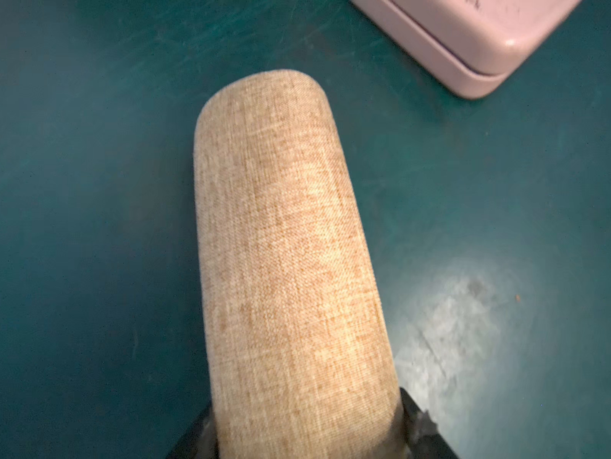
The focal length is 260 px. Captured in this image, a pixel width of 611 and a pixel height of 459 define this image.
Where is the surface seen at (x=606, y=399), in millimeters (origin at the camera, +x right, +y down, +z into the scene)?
(130, 69, 107)

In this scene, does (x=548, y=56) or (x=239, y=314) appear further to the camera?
(x=548, y=56)

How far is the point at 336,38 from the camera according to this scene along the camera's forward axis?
14.5 centimetres

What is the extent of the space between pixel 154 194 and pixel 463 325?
0.521ft

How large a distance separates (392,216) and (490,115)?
7.5 cm

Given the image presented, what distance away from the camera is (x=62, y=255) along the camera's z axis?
12.7 cm

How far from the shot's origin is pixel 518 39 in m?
0.110

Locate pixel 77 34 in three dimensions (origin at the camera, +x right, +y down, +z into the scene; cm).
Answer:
(-13.1, -10.5, 15.1)

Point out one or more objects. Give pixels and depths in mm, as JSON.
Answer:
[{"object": "pink hard case", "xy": [473, 43], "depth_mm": 116}]

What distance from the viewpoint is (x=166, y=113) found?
0.139 metres

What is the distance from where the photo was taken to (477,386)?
10.9cm

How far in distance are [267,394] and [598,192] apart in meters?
0.175

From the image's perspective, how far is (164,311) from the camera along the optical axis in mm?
119

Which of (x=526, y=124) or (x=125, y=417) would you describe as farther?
(x=526, y=124)

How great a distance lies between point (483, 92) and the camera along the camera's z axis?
0.130 m

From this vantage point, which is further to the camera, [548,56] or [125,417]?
[548,56]

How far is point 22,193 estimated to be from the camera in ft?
0.438

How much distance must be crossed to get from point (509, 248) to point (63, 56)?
0.840 ft
